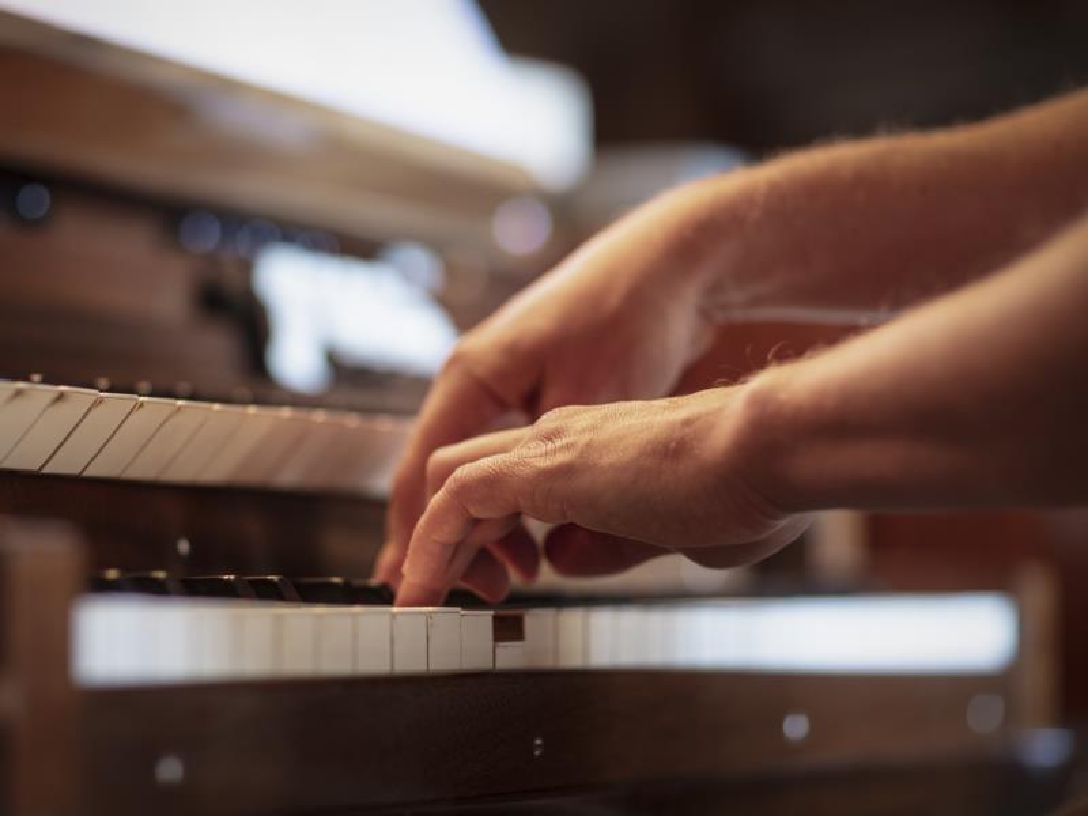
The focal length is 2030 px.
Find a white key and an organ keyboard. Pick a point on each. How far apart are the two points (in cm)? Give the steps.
White key: pixel (90, 434), depth: about 88.9 cm
Organ keyboard: pixel (535, 637), depth: about 87.2 cm
Offset in the image plane: about 21.3 cm
Depth offset = 88.9 - 87.2 = 1.7 cm
Straight-line distance = sqrt(offset in the image plane^2 + depth offset^2) = sqrt(21.3^2 + 1.7^2) = 21.4 cm
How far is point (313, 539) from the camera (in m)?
1.14
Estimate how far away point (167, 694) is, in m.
0.71
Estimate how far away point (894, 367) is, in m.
0.74
